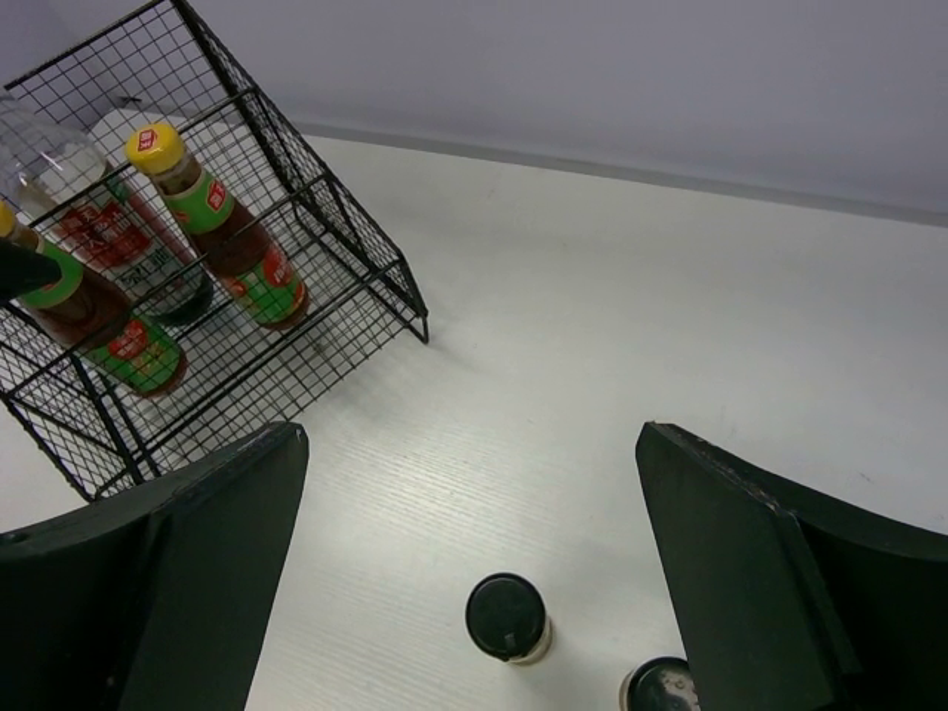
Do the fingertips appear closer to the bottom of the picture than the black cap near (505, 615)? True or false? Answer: False.
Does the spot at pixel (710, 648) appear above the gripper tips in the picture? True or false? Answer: False.
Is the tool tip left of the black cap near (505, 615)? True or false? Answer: True.
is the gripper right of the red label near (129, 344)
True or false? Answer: True.
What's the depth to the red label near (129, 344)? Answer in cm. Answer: 41.0
